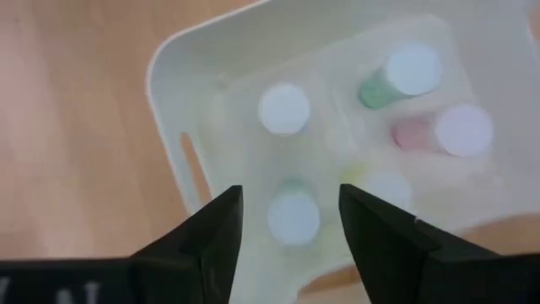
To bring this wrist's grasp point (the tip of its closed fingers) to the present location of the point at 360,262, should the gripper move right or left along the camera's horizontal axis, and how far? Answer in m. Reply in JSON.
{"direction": "right", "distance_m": 0.020}

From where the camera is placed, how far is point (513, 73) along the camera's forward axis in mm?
180

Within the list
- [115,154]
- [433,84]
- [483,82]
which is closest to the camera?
[433,84]

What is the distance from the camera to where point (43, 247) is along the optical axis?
8.58 inches

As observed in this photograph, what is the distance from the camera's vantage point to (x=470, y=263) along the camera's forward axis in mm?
47

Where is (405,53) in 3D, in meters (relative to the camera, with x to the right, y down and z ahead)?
(0.068, -0.048, 0.135)

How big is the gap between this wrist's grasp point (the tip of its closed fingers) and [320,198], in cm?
9.4

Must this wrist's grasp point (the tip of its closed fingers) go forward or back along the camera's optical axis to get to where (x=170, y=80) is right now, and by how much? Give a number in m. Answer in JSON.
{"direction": "forward", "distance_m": 0.025}

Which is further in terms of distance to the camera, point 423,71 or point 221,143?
point 221,143

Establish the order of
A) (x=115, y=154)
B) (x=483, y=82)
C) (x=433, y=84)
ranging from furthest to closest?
(x=115, y=154)
(x=483, y=82)
(x=433, y=84)

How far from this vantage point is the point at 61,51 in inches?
8.44

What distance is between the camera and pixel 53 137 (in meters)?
0.22

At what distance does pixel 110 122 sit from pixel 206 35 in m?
0.13

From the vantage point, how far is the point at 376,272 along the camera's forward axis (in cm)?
7.8

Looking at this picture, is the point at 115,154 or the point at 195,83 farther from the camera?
the point at 115,154

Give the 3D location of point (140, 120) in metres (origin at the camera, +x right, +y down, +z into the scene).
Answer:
(-0.098, -0.023, 0.209)

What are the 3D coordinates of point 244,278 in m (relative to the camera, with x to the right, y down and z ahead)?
(-0.018, 0.096, 0.204)

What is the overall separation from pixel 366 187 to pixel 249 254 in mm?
109

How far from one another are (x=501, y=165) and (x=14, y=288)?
0.24m

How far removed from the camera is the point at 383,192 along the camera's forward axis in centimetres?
13.5

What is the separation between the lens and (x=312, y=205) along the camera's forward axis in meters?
0.14

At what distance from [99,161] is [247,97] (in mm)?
126

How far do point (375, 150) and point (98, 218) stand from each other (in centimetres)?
21.8

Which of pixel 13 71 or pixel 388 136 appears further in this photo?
pixel 13 71

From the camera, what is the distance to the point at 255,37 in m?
0.16

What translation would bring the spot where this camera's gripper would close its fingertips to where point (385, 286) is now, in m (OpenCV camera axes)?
(0.022, 0.019, -0.035)

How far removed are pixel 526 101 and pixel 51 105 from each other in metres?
0.35
